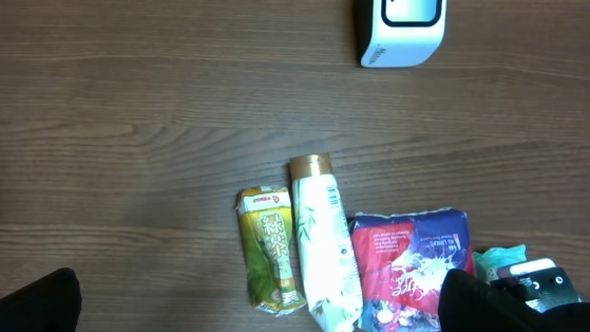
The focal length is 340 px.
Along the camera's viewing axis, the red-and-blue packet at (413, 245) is 14.2 inches out.
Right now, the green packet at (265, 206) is 10.9 inches from the gripper tips.
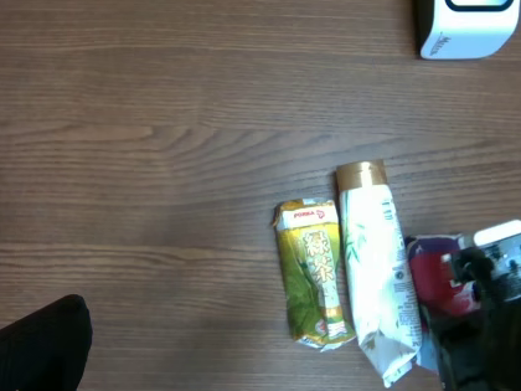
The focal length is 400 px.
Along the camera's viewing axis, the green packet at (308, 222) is 14.6 inches out.
